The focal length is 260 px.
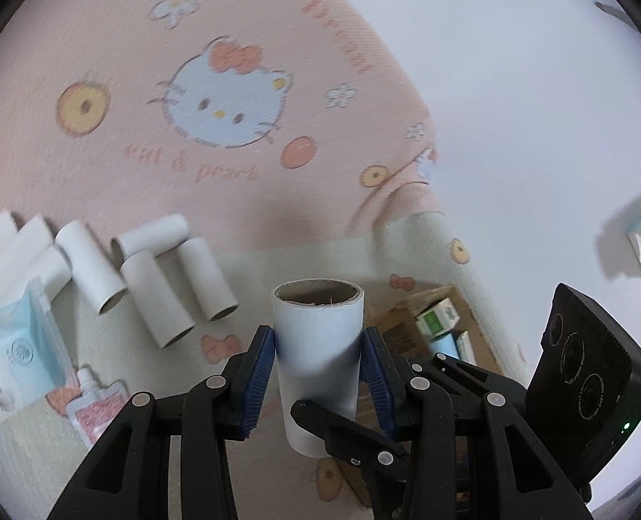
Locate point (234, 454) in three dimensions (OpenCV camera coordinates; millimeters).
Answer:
(-91, 202, 206)

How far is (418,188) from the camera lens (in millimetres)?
533

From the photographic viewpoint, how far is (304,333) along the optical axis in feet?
0.34

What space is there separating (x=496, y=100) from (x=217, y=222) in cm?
76.3

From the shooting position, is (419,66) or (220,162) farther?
(419,66)

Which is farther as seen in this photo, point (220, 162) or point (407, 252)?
point (407, 252)

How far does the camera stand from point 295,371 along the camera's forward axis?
11.0 cm

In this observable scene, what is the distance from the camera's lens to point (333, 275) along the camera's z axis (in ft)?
1.77

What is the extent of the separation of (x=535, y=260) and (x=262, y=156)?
2.130ft

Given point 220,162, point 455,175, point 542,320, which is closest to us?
point 220,162

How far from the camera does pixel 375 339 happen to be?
4.19 inches

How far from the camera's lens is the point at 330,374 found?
0.11 m

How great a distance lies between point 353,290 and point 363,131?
439mm

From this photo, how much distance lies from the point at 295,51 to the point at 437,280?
482 millimetres

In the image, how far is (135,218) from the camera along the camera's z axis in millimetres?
270

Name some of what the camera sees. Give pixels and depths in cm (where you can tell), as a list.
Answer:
- small red-printed pouch (97, 409)
- open cardboard box (481, 344): 40.7 cm
- blue wipes pack (18, 357)
- pink Hello Kitty blanket (225, 106): 28.8 cm

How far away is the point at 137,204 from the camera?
267mm

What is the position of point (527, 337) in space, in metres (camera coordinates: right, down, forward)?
(0.469, 0.172, 0.437)
